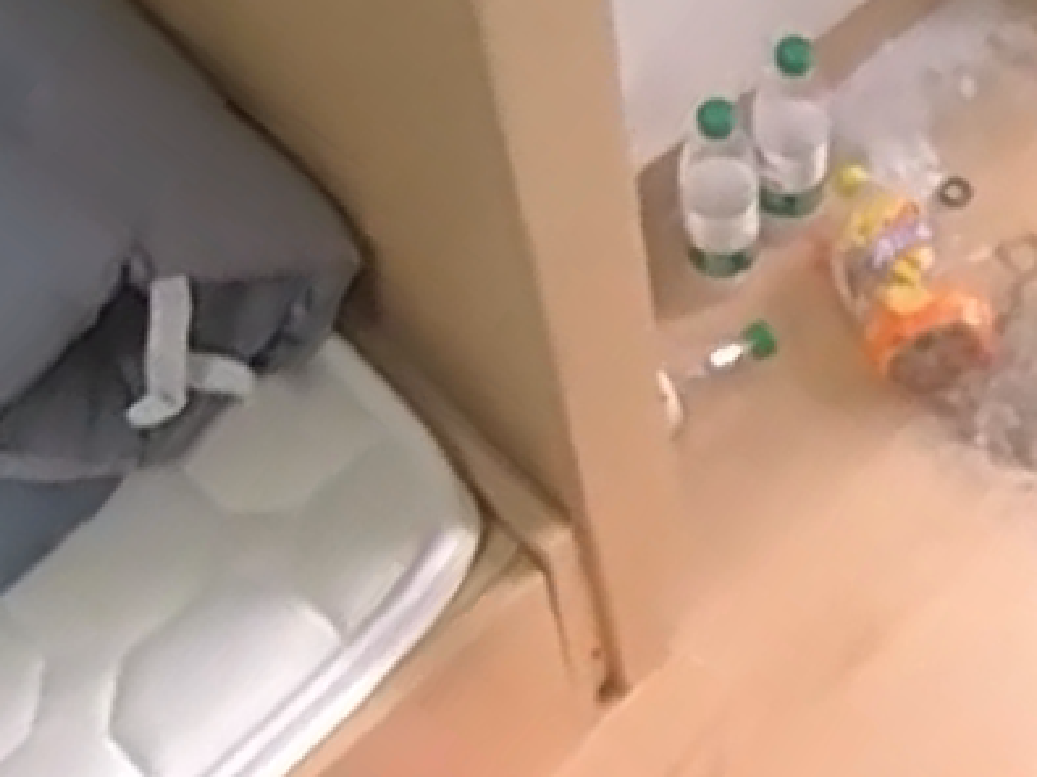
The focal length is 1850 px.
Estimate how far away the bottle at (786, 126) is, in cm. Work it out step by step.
Endpoints: (791, 33), (791, 219)
True span ≈ 16.7 cm
Span in pixels = 219 - 33 = 186 px
Depth = focal length * true span / span in pixels = 1850 * 16.7 / 186 = 166.1 cm
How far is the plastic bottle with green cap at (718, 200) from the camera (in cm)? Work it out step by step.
Endpoints: (714, 97), (721, 280)
True span ≈ 15.9 cm
Span in pixels = sqrt((721 - 714)^2 + (280 - 97)^2) = 183 px
Depth = focal length * true span / span in pixels = 1850 * 15.9 / 183 = 160.7 cm
